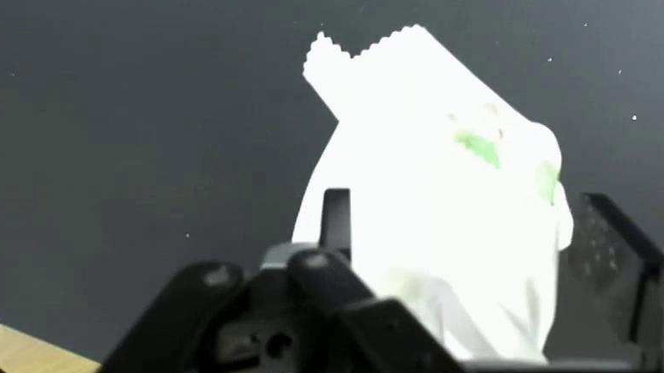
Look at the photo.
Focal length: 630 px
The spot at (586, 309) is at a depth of 44.5 cm.
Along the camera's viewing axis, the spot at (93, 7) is 43.0 cm out.
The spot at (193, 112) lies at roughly 44.2 cm from the camera.
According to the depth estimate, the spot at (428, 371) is 8.7 cm from the camera.
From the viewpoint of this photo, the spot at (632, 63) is 39.8 cm away.
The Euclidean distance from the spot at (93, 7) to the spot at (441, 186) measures 35.4 cm.
